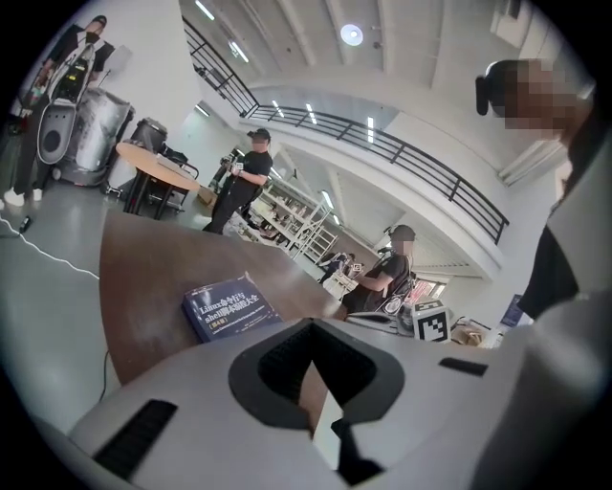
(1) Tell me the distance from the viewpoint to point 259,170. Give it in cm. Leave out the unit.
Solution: 160.1
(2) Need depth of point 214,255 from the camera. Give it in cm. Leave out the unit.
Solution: 53.5
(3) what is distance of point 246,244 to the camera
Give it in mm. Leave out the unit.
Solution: 869
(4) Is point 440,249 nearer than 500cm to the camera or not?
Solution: Yes.
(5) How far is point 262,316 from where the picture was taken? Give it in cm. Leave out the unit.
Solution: 34.4
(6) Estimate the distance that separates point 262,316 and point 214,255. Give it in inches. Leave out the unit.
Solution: 14.0
